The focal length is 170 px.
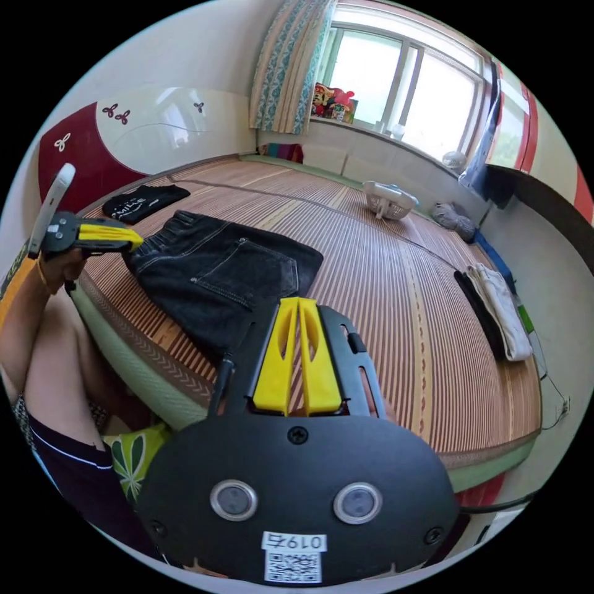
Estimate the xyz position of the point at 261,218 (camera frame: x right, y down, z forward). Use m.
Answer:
(-0.153, -0.345, 0.657)

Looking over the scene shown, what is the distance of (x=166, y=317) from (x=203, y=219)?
12.95 inches

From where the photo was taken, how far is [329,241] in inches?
24.71

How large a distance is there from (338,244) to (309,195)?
568 millimetres

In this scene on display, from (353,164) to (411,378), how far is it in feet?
7.694

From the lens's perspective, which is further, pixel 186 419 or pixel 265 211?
pixel 265 211

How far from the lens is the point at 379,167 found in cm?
160.1

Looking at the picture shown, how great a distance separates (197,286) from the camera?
0.331 metres

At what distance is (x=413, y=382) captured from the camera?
0.326 meters

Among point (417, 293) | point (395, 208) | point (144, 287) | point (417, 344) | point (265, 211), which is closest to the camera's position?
point (144, 287)

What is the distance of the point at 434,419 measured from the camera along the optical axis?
0.269 metres

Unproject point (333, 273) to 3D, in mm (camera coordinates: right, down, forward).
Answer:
(104, -89, 509)

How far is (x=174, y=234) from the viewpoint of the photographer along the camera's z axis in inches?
16.40

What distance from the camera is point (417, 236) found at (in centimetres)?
91.4

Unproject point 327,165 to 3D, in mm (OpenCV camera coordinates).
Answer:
(361, -1735, 1781)

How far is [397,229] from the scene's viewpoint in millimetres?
898

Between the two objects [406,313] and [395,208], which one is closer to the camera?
[406,313]

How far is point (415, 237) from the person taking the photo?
0.901 metres

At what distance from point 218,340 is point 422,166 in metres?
2.649

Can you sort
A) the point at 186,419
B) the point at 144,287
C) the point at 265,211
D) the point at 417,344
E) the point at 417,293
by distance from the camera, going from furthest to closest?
the point at 265,211 > the point at 417,293 > the point at 417,344 > the point at 144,287 > the point at 186,419

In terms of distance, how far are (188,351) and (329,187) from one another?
145.7cm

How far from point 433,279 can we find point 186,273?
89.0 centimetres

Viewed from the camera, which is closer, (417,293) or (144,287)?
(144,287)
